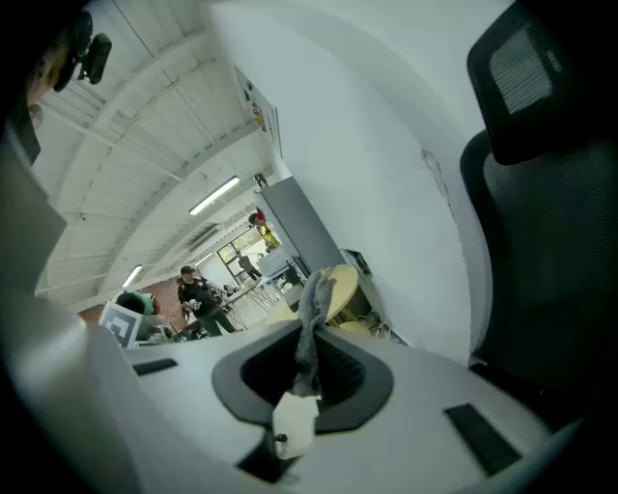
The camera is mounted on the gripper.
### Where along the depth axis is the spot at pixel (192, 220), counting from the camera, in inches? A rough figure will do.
Its depth is about 136 inches.

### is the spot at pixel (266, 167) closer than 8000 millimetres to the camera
Yes.

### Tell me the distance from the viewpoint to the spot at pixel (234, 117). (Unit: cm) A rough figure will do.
The spot at pixel (234, 117) sits about 163 centimetres away.

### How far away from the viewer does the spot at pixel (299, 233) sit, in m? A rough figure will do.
It's about 1.18 metres away.

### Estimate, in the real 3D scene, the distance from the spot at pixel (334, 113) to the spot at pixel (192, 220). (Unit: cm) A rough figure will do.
Close to 460 centimetres.

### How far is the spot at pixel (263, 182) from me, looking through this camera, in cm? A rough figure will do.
Close to 120 centimetres.

